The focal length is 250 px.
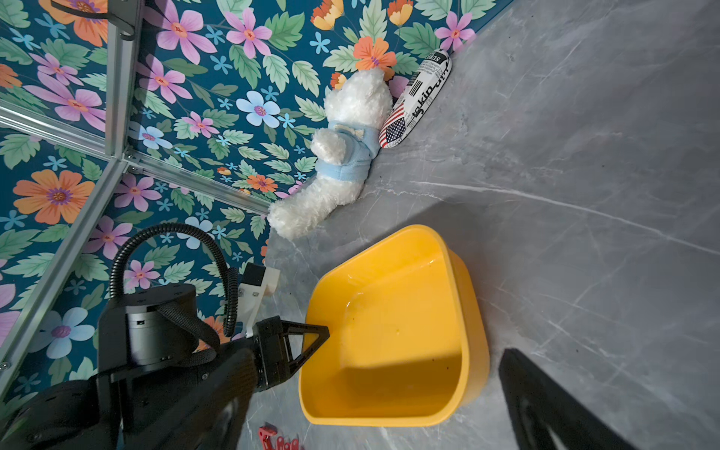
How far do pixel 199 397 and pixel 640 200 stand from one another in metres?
0.293

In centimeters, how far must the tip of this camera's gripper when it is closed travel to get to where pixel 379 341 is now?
26.0

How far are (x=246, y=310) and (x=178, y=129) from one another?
495 mm

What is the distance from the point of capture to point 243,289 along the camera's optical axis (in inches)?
11.96

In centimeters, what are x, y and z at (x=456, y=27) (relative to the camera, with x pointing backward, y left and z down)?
(-39.6, -13.4, -28.1)

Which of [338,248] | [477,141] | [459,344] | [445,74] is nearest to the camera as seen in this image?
[459,344]

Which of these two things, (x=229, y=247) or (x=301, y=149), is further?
(x=229, y=247)

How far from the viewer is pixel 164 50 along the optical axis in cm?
42.7

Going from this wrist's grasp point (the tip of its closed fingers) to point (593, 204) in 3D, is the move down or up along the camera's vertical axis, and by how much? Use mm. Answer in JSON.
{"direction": "up", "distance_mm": 62}

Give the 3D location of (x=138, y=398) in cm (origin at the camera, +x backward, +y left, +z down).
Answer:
(-19.9, 18.3, 13.2)

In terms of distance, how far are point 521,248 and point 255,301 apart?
302 millimetres

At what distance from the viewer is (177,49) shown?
16.82 inches

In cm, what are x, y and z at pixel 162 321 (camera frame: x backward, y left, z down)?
(-20.5, 17.1, 7.8)

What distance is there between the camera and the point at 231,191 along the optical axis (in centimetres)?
75.4

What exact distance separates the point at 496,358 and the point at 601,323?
0.086 meters

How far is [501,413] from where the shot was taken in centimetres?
21.7

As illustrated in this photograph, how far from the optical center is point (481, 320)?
24.7 centimetres

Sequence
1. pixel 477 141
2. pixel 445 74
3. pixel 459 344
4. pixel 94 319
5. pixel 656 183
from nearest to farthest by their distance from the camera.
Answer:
pixel 656 183
pixel 459 344
pixel 477 141
pixel 445 74
pixel 94 319

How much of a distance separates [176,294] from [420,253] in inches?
9.74

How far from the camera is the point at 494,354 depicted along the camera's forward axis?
0.235 metres

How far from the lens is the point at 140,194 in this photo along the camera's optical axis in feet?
2.067

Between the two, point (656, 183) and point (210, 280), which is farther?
point (210, 280)

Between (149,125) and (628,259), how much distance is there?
31.94 inches

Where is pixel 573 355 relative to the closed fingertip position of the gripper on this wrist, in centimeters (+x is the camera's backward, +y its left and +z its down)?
(-10.2, -15.8, 4.9)

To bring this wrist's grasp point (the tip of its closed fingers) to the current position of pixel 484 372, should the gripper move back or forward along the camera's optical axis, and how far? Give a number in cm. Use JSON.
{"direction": "forward", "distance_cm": 12.5}

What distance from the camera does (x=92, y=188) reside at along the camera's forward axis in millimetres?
567

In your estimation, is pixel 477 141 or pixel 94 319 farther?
pixel 94 319
